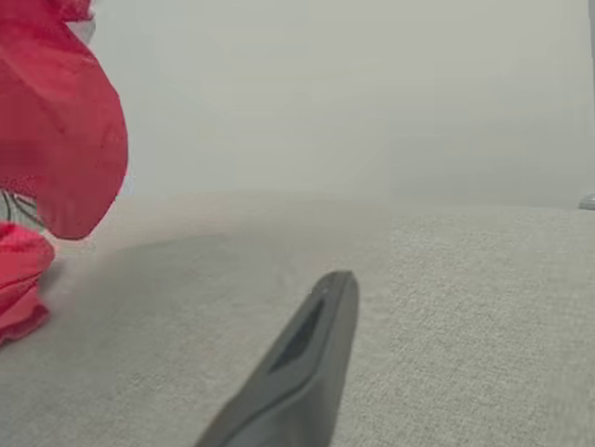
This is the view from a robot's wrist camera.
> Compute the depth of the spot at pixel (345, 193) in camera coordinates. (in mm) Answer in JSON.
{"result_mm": 891}
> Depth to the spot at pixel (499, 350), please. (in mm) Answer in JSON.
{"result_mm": 261}
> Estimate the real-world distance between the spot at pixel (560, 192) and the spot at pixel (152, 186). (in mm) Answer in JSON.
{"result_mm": 762}
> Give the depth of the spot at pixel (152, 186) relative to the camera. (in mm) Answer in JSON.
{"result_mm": 1191}
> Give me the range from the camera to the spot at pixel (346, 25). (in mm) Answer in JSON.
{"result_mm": 752}
